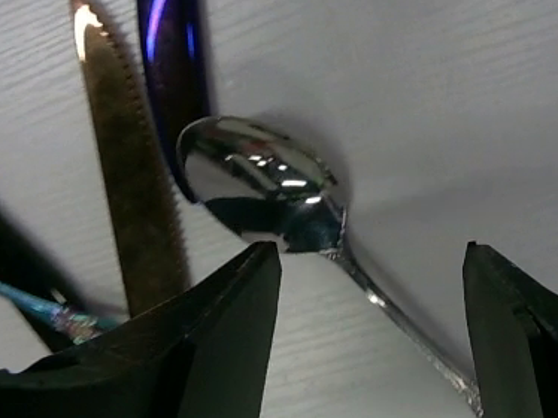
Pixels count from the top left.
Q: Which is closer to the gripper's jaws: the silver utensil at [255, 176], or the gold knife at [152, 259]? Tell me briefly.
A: Should be the silver utensil.
